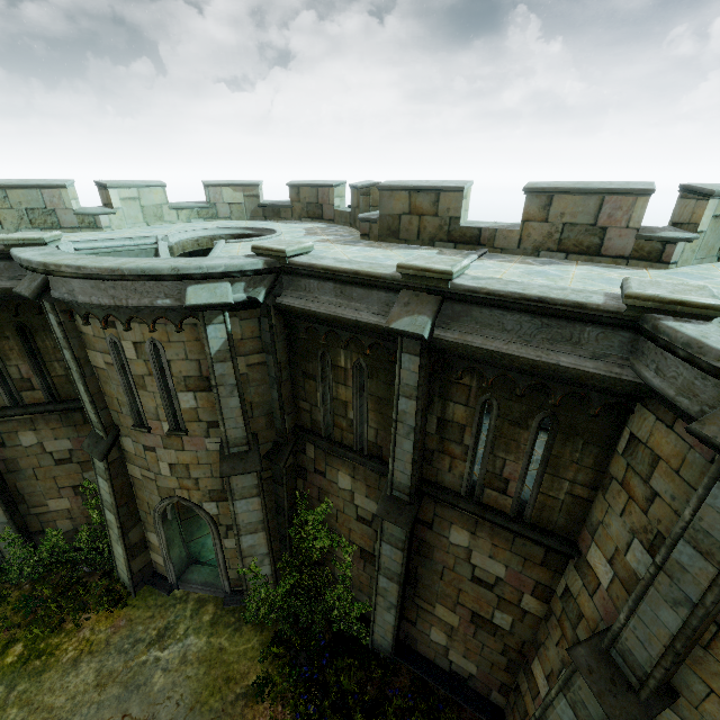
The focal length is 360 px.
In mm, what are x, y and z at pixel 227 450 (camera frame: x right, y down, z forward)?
(-3322, 2276, 9047)

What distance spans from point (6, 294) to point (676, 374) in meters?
13.5

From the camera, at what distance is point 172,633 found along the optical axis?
10602 millimetres

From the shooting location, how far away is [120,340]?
8.09 m

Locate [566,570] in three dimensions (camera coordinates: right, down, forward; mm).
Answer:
(3918, 4003, 6832)

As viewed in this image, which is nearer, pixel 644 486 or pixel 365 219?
pixel 644 486

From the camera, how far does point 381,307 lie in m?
6.77

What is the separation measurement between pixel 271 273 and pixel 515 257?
5.55 metres

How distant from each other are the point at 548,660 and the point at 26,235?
14836mm

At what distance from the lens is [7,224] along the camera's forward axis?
11.5 meters

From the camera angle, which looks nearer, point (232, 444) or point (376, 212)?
point (232, 444)

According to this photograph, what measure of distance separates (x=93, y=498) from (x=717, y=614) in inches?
596

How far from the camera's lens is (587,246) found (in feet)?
25.3

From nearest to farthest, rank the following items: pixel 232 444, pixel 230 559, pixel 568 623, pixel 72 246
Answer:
pixel 568 623 → pixel 232 444 → pixel 72 246 → pixel 230 559

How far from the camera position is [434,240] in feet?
30.9

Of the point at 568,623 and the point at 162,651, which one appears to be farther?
the point at 162,651

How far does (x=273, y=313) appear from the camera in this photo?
318 inches

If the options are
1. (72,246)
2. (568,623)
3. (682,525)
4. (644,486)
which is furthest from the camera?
(72,246)

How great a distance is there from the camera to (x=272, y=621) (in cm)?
1079

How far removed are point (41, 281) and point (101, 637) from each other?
1011 cm

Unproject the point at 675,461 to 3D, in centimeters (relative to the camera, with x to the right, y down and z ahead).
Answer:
(394, 127, 450)

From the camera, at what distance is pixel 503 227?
8516 millimetres

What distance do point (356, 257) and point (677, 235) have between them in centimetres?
637
